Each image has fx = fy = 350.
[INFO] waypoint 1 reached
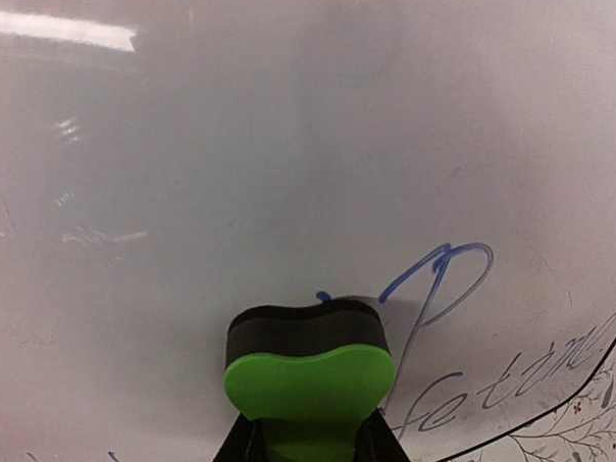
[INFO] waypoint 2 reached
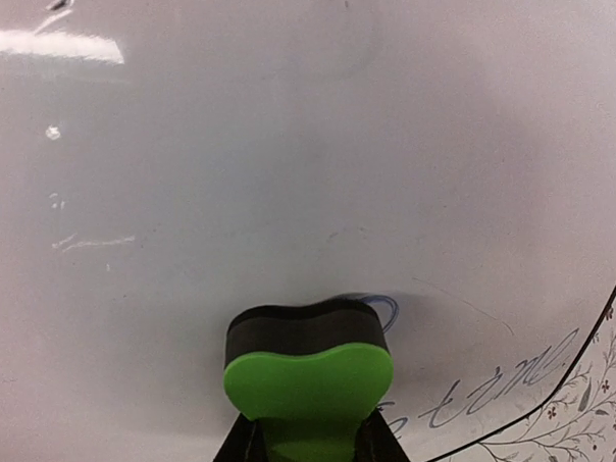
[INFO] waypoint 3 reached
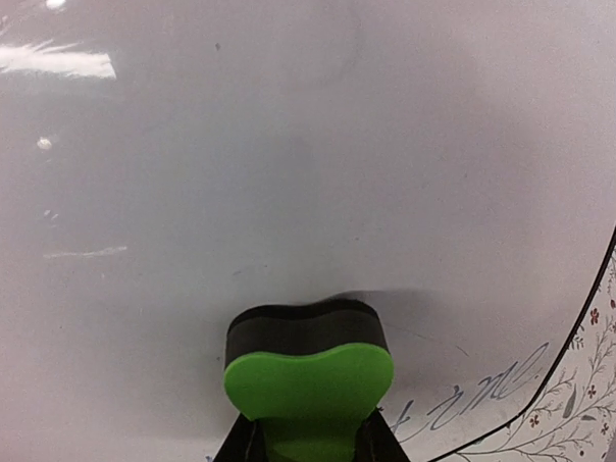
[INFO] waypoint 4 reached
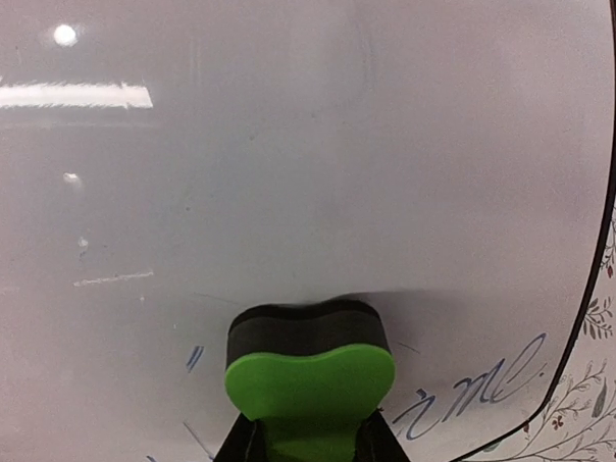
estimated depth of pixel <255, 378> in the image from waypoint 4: 0.071 m
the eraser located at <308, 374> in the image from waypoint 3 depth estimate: 0.070 m
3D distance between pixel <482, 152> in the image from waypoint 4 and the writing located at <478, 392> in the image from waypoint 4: 0.106 m
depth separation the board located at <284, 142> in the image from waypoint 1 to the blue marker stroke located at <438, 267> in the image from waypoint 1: 0.023 m
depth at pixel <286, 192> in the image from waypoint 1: 0.068 m
